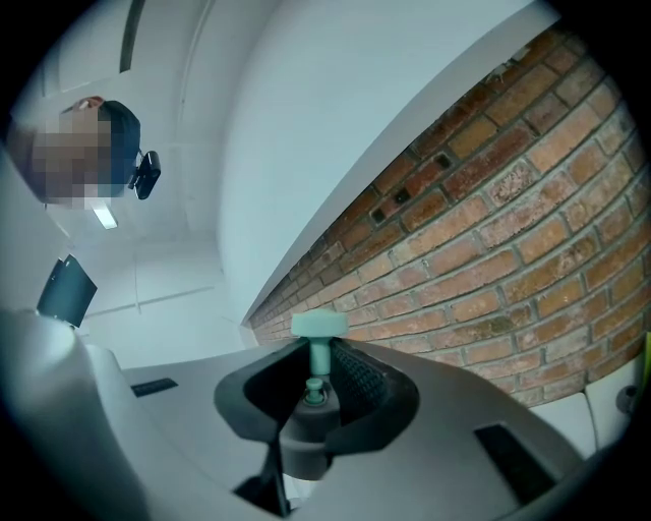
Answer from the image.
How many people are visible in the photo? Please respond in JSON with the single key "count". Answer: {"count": 1}
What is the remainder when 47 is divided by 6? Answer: The remainder is 5.
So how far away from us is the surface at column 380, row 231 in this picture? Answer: Somewhere near 382 mm.
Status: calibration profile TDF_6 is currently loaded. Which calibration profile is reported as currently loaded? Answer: Profile TDF_6
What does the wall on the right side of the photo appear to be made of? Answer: The wall appears to be made of bricks joined with mortar.
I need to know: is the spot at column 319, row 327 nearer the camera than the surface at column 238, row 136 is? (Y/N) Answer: Y
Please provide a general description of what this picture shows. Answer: The picture shows a wide-angle view of dark gripper jaws around a pale green object, with a brick wall on the right and a person whose face is pixelated at the upper left.
